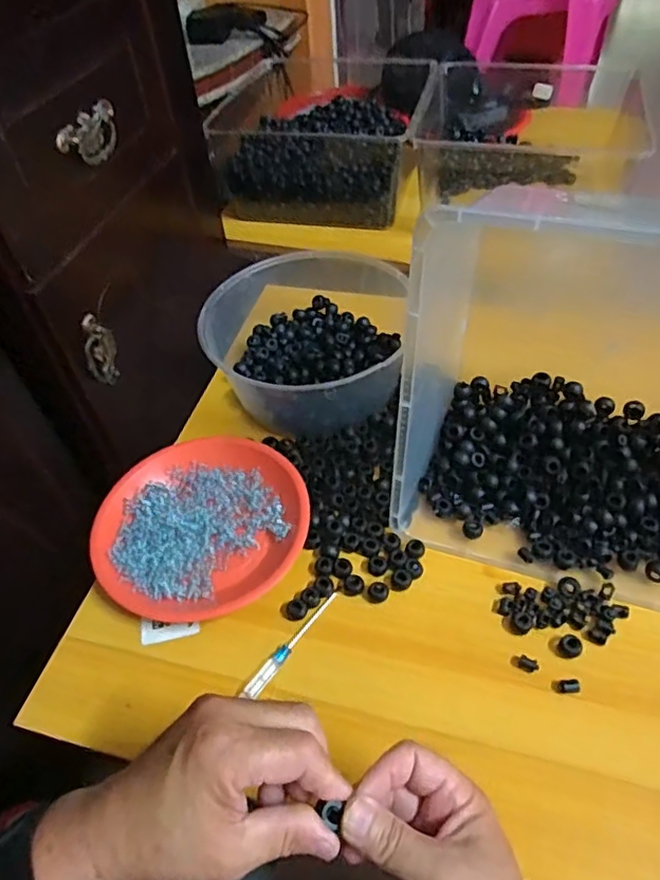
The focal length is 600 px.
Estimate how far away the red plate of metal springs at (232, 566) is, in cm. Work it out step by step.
Edge pixels: (91, 529), (308, 529)
Physical size ≈ 21.0 cm
Size in the image = 308 - 91 = 217 px
Distance = focal length × physical size / size in the image = 600 × 21.0 / 217 = 58.1 cm
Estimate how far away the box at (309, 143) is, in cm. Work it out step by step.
Edge pixels: (207, 146), (411, 146)
Physical size ≈ 33.0 cm
Size in the image = 411 - 207 = 204 px
Distance = focal length × physical size / size in the image = 600 × 33.0 / 204 = 97.1 cm
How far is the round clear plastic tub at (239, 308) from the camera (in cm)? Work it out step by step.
Edge pixels: (199, 344), (400, 344)
Physical size ≈ 22.3 cm
Size in the image = 400 - 199 = 201 px
Distance = focal length × physical size / size in the image = 600 × 22.3 / 201 = 66.6 cm
